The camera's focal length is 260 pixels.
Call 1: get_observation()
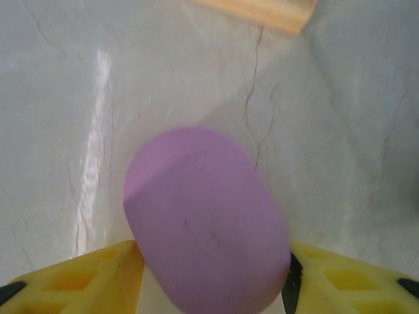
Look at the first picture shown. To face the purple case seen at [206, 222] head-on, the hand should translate 0.1 centimeters to the left and 2.5 centimeters up.
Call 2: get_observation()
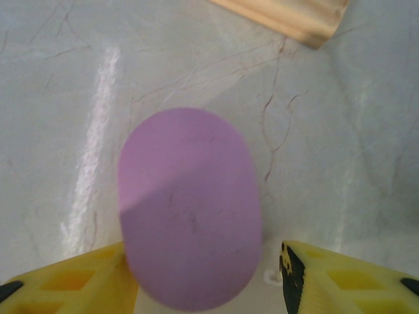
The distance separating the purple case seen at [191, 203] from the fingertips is 3.1 centimeters.
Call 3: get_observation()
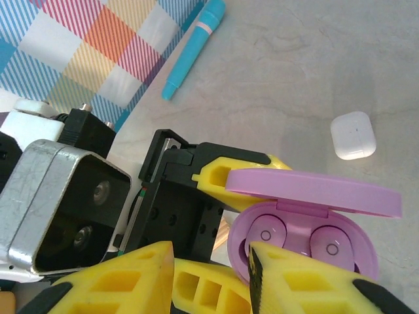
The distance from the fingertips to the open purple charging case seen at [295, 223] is 3.9 centimeters.
